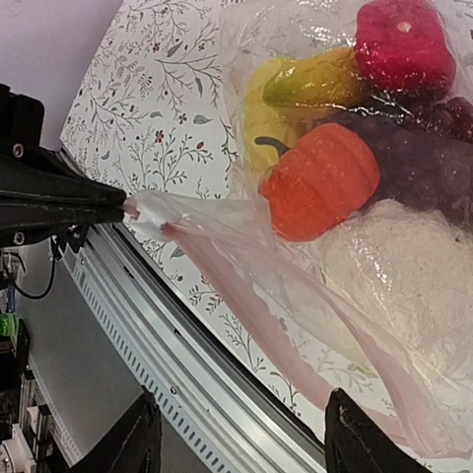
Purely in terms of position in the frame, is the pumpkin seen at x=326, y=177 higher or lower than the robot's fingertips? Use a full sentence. In the frame, the pumpkin seen at x=326, y=177 appears higher than the robot's fingertips.
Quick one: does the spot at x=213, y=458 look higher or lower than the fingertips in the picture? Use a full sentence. The spot at x=213, y=458 is lower in the picture.
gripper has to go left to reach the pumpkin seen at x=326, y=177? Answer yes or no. No.
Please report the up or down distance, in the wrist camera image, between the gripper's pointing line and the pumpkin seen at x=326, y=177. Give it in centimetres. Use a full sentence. Seen from the wrist camera, the pumpkin seen at x=326, y=177 sits off the gripper axis vertically, at 3.5 cm up.
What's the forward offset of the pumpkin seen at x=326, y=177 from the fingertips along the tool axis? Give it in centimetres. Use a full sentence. Counting only the direction the gripper points, the pumpkin seen at x=326, y=177 is ahead of the jaw tips by 12.9 cm.
